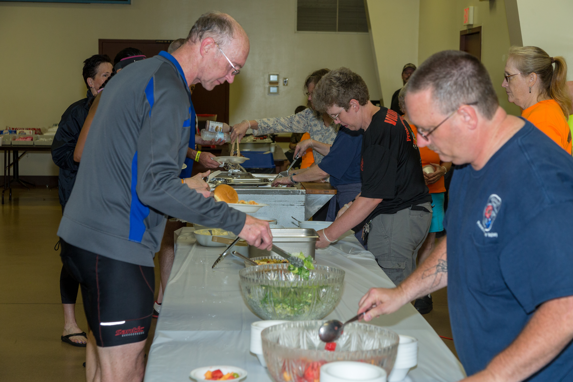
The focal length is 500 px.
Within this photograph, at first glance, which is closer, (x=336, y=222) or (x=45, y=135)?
(x=336, y=222)

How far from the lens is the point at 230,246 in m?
1.85

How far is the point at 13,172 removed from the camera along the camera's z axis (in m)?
8.51

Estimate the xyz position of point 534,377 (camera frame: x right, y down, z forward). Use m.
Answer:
(0.45, 0.34, 0.91)

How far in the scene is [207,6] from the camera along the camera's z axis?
8.69 m

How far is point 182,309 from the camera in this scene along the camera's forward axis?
143 cm

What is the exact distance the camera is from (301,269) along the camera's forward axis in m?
1.43

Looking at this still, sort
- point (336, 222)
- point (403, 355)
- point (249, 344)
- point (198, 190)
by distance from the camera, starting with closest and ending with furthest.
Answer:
point (403, 355)
point (249, 344)
point (198, 190)
point (336, 222)

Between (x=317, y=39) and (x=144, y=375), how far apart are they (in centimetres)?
850

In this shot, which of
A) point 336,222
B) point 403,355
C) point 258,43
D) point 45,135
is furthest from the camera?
point 258,43

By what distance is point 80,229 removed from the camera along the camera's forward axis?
4.23ft

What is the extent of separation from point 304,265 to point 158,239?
1.37ft

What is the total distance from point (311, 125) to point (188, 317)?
2.66 metres

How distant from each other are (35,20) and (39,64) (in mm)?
731

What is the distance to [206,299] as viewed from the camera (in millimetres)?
1530

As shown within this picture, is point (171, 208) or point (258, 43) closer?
point (171, 208)

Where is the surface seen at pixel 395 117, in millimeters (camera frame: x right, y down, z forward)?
(474, -318, 2172)

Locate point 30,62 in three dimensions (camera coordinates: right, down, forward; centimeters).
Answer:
(-438, -220, 853)

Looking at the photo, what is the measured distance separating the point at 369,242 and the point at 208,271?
2.78 ft

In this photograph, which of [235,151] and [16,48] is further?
[16,48]

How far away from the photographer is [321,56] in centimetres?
895

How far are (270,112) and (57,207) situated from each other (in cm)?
395

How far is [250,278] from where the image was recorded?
4.30 ft
